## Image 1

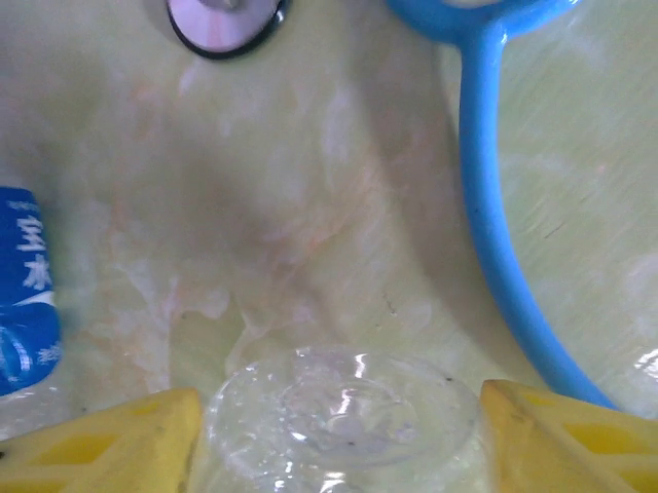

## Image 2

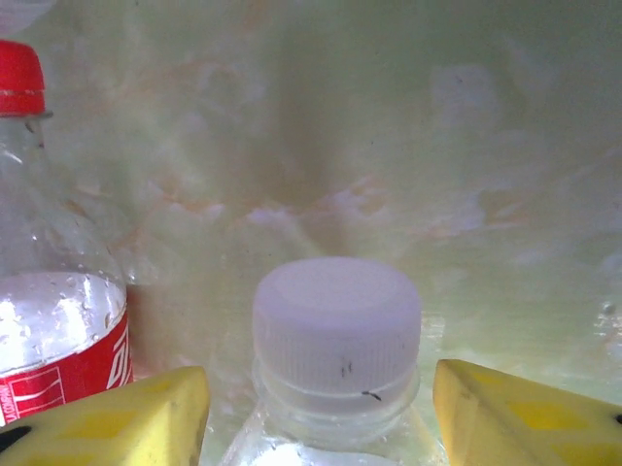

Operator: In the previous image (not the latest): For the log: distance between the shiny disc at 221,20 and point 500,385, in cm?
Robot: ~12.6 centimetres
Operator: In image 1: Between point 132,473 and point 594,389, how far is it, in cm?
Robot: roughly 10.1 centimetres
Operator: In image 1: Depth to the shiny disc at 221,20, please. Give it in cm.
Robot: The depth is 12.1 centimetres.
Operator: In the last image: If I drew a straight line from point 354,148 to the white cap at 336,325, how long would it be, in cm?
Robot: About 4.7 centimetres.
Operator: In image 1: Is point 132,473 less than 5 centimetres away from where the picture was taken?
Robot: no
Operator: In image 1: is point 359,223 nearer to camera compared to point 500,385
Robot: no
